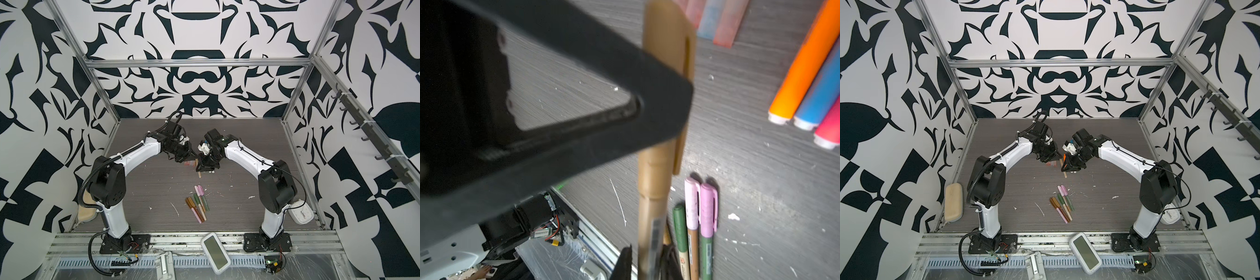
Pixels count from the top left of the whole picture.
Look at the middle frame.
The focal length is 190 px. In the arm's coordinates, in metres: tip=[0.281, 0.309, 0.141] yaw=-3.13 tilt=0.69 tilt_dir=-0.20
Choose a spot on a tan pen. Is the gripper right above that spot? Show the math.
Tan pen: pixel (651, 211)
Going straight down, the gripper lands at: (645, 256)
Gap right in the image: about 0.007 m
Gap up in the image: about 0.032 m
Image right, in the arm's axes = (cos(yaw), sin(yaw)) = (cos(-3.13), sin(-3.13)) = (-1.000, -0.012)
Image up, in the arm's axes = (-sin(yaw), cos(yaw)) = (0.012, -1.000)
Move = gap right * image right + gap up * image up = 0.007 * (-1.000, -0.012) + 0.032 * (0.012, -1.000) = (-0.007, -0.032) m
Goal = tip + move = (0.281, 0.309) + (-0.007, -0.032) = (0.274, 0.277) m
Length of the move = sqrt((-0.007)^2 + (-0.032)^2) = 0.033 m
Lined up (within 0.02 m)? 0.033 >= 0.02, so no
